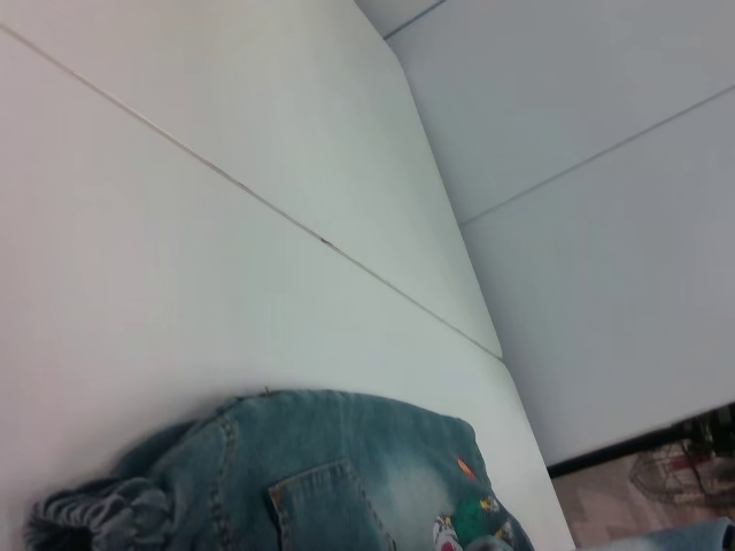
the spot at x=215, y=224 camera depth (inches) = 17.6
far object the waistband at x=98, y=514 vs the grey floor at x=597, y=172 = grey floor
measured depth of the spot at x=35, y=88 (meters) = 0.352
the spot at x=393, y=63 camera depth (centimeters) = 123.2
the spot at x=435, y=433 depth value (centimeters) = 59.1
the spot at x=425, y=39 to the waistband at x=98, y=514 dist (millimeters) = 1152
